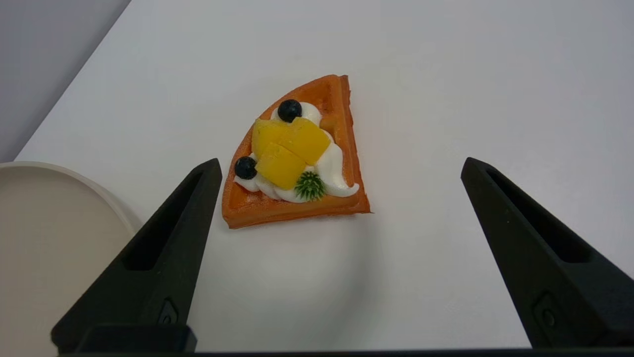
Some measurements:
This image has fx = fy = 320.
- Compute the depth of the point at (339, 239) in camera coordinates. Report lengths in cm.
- The camera is 20.7 cm from the point at (339, 239).
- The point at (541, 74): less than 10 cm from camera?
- no
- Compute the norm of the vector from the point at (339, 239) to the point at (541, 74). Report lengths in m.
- Close to 0.174 m.
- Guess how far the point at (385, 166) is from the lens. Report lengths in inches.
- Close to 8.4 in.
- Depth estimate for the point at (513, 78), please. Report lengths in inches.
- 8.4 in or so.
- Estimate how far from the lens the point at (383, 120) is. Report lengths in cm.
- 22.0 cm, roughly.
